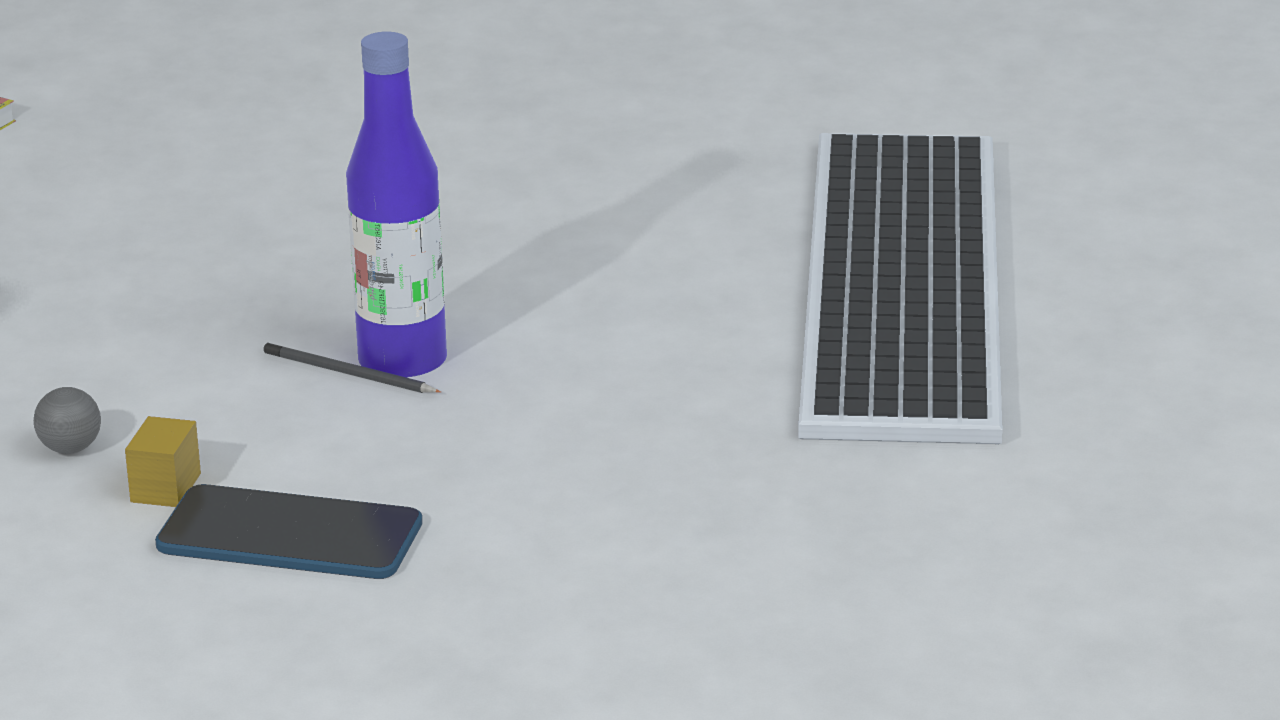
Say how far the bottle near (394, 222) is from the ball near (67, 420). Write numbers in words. Twenty-five centimetres
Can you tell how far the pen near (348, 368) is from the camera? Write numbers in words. Two hundred twenty-three centimetres
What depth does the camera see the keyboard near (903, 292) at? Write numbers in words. Two hundred thirty centimetres
